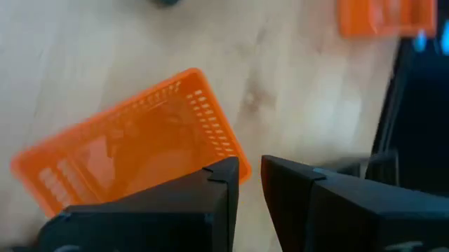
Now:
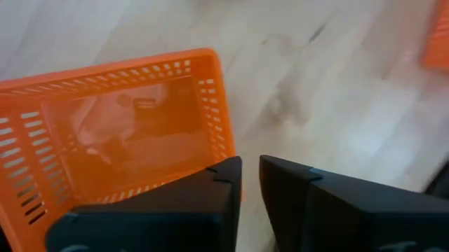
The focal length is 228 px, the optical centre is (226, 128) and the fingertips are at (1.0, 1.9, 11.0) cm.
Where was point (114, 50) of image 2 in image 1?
[113, 93]
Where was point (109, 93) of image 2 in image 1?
[116, 129]
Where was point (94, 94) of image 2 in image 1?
[105, 132]
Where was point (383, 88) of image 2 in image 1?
[321, 62]
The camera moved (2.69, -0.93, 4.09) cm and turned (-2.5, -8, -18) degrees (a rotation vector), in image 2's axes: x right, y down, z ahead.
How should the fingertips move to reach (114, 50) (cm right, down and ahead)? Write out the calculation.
In image 1: (113, 93)
Lens distortion: small
Without the rotation = (113, 93) rotated by (2.5, 8, 18) degrees = (166, 58)
Shift in x = 166 - 114 = 52 px
Pixels from centre = 166 - 226 = -60 px
Depth = (focal length × move right - pixels from centre × move ahead) / shift = (228 × 2.69 - (-60) × 4.09) / 52 = (613.32 - (-245.4)) / 52 = 858.72 / 52 = 16.5 cm
Right of the camera = (x - centre x) × depth / focal length = (114 - 226) × 16.5 / 228 = -8.1 cm
Down from the camera = (y - centre y) × depth / focal length = (50 - 128) × 16.5 / 228 = -5.6 cm
Offset = (right, down, depth) - fingertips = (-8.1, -5.6, 16.5) - (1.0, 1.9, 11.0) = (-9.1, -7.5, 5.5) cm
If I closed now, would that point be between the fingertips? no
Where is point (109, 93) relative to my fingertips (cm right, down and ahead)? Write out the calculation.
In image 1: (116, 129)
Lens distortion: small
Without the rotation = (116, 129) rotated by (2.5, 8, 18) degrees = (158, 92)
Shift in x = 158 - 109 = 49 px
Pixels from centre = 158 - 226 = -68 px
Depth = (focal length × move right - pixels from centre × move ahead) / shift = (228 × 2.69 - (-68) × 4.09) / 49 = (613.32 - (-278.12)) / 49 = 891.44 / 49 = 18.2 cm
Right of the camera ≈ -9.5 cm
Down from the camera ≈ -2.8 cm
Offset = (right, down, depth) - fingertips = (-9.5, -2.8, 18.2) - (1.0, 1.9, 11.0) = (-10.5, -4.7, 7.2) cm
If I closed now, would that point be between the fingertips? no
